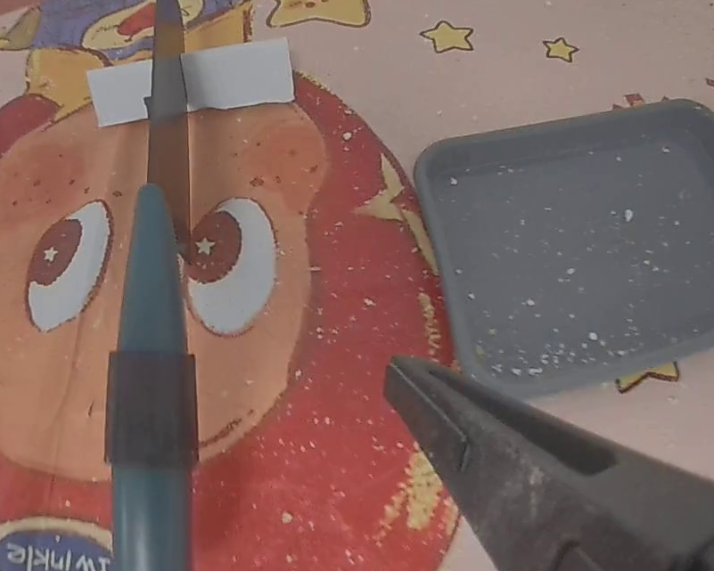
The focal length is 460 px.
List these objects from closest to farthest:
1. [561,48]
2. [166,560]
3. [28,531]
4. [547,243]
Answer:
1. [166,560]
2. [28,531]
3. [547,243]
4. [561,48]

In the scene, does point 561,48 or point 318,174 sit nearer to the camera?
point 318,174

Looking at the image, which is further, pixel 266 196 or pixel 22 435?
pixel 266 196

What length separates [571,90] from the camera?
0.235 m

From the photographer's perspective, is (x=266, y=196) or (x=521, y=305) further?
(x=266, y=196)

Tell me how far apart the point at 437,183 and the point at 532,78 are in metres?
0.093

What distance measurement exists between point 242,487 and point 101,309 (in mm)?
95

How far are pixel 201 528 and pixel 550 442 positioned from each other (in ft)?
0.407

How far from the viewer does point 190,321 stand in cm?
18.7

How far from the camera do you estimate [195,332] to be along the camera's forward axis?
185mm

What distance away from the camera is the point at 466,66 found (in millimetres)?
245

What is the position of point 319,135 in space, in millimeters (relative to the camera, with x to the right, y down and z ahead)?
(-16, -73, 226)

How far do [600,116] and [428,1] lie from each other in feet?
0.437

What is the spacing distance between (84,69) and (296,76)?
6.13 inches

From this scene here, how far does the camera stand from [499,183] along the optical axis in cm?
20.9

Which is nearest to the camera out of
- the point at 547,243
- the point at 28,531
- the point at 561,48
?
the point at 28,531

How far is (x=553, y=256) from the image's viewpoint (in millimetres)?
196

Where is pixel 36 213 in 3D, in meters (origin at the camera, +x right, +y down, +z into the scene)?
(-0.168, -0.031, 0.207)

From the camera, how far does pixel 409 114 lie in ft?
0.758

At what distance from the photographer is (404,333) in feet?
0.614

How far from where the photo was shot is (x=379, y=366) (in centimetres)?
18.3

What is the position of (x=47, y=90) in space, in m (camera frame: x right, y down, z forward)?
(-0.207, -0.127, 0.248)

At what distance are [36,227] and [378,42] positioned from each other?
0.732 feet
